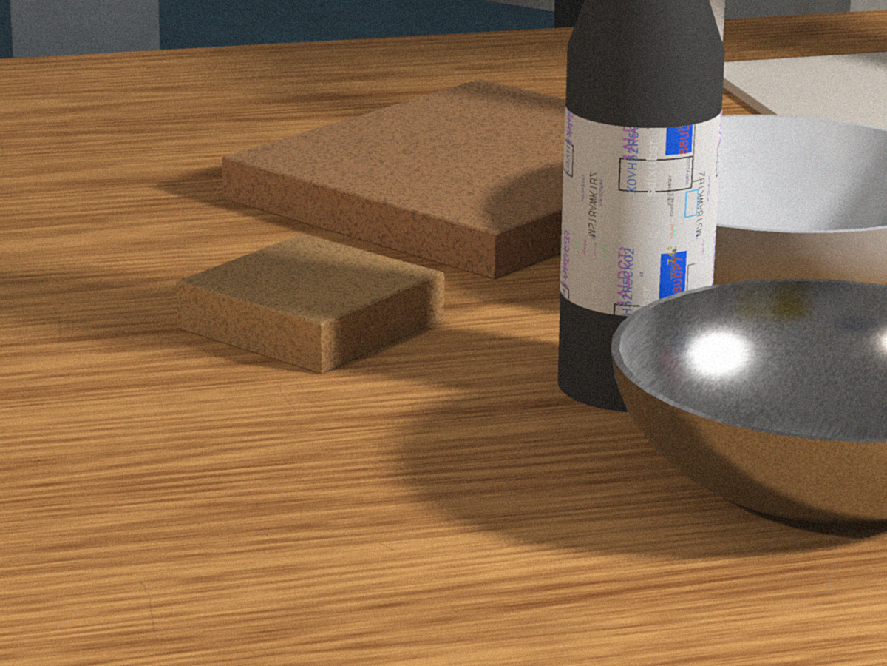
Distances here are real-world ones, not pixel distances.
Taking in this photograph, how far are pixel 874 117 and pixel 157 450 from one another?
0.56m

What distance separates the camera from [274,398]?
956 mm

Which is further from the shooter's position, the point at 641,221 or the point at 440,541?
the point at 641,221

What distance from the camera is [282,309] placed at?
3.234 ft

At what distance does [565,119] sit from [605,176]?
31 millimetres

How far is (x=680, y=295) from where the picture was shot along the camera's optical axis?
0.92 m

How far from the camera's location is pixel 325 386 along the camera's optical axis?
96.8 cm

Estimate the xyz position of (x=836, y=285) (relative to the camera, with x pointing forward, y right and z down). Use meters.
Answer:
(0.939, 0.152, -0.018)

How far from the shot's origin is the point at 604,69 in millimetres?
902

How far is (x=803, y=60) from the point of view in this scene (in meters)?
1.43

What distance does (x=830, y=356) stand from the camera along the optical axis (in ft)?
3.08

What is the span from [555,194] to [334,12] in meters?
3.86

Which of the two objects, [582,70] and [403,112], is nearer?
[582,70]

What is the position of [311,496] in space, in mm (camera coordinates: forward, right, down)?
(871, -47, 59)

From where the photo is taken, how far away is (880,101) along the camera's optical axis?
1.35 m

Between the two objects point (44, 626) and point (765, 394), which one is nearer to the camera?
point (44, 626)

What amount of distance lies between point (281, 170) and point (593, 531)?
0.37m
